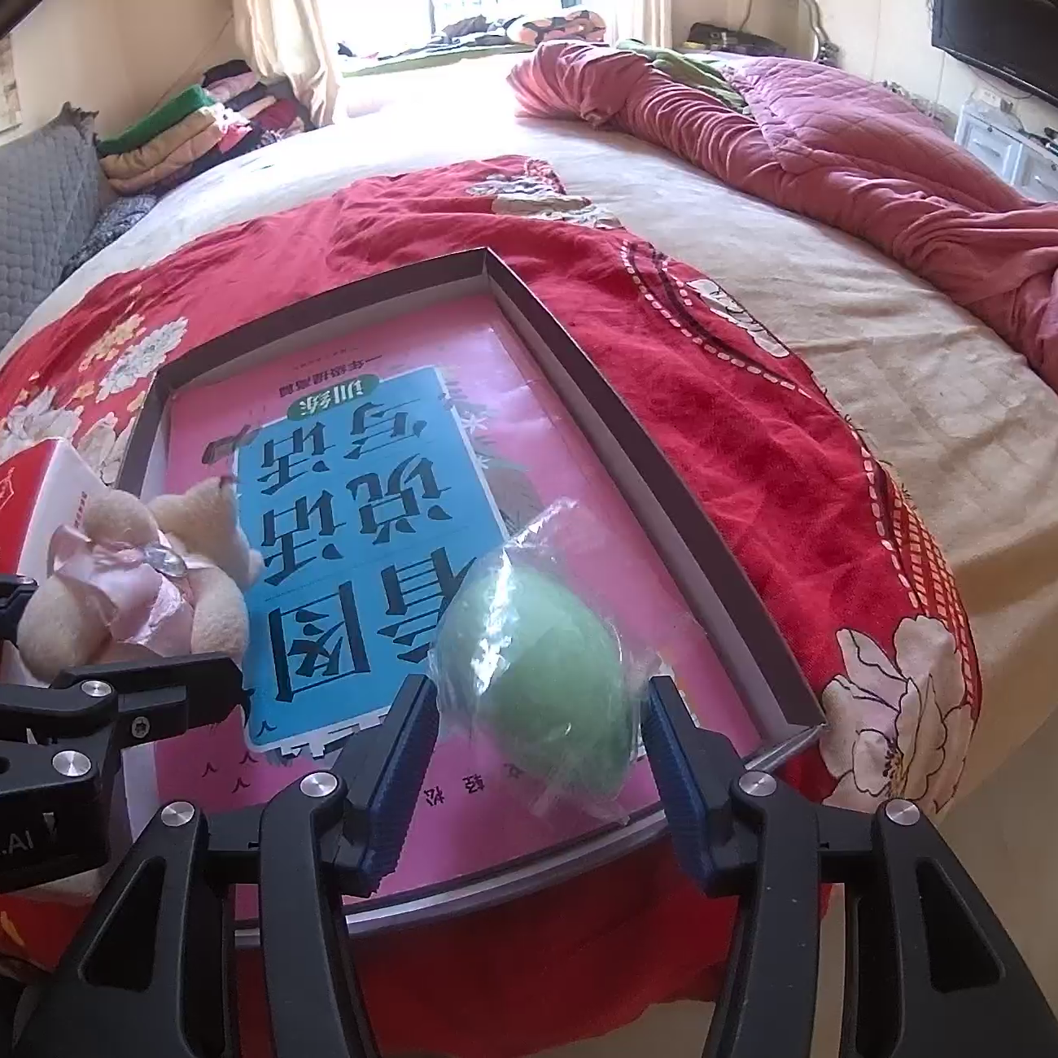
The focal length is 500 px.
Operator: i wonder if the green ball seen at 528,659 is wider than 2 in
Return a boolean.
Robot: false
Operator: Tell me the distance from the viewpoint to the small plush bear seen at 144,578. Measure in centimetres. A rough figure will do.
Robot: The small plush bear seen at 144,578 sits about 10 cm away.
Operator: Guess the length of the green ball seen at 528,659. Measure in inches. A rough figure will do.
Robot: Approximately 2 in.
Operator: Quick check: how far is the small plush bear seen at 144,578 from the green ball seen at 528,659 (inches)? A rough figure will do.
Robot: That's roughly 4 in.
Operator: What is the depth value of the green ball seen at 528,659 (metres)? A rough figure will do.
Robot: I'd say 0.11 m.
